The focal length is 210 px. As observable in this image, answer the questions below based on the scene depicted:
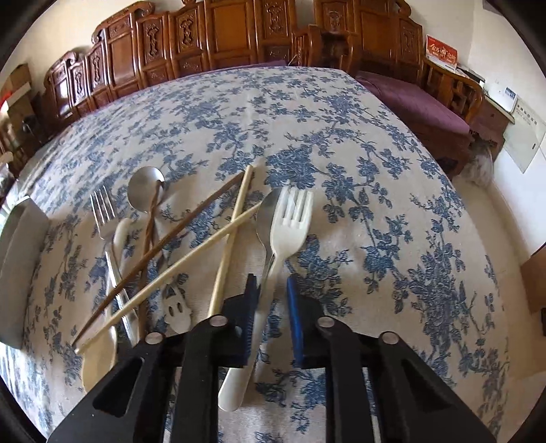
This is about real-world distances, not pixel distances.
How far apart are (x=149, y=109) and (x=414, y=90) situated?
1.099 m

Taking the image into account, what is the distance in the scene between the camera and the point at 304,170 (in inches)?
7.43

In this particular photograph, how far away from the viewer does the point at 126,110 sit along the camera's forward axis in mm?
362

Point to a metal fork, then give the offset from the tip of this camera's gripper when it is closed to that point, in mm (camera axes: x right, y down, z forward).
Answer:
(104,211), offset (-182, -56, 45)

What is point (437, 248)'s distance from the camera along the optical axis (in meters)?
0.138

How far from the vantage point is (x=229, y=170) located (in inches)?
7.61

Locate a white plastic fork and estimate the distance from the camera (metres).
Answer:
(287, 232), 0.138 metres

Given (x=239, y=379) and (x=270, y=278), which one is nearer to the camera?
(x=239, y=379)

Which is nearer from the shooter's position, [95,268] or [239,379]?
[239,379]

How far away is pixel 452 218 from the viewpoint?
154 mm

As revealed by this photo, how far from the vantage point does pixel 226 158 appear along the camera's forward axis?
204mm

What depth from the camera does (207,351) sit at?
0.201ft

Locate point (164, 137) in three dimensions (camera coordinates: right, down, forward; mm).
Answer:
(-149, -129, 245)

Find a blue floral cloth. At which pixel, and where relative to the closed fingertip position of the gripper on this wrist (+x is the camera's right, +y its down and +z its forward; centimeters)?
(307, 119), offset (4.6, -18.2, 11.8)

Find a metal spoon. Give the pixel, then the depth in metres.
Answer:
(268, 218), 0.149 metres

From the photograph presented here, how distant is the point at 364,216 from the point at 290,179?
0.072 m

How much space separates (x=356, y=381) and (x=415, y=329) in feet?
0.313

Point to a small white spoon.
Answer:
(99, 358)

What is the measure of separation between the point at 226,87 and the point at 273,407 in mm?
478

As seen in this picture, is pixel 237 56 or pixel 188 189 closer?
pixel 188 189

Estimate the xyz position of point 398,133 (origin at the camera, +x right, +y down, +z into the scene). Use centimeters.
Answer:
(18.1, -13.7, 23.7)

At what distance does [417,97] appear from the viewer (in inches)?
23.62

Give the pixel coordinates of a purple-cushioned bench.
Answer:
[420, 102]
